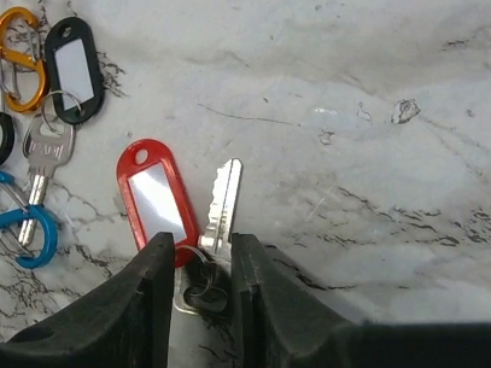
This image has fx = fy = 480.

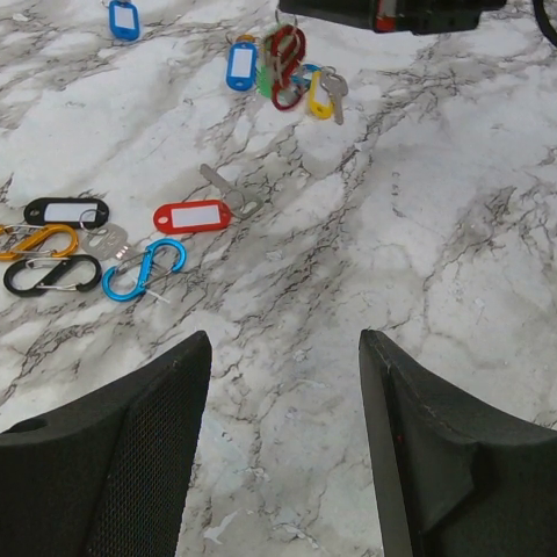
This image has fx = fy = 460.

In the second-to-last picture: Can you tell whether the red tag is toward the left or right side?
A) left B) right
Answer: A) left
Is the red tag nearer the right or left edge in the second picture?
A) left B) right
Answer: A) left
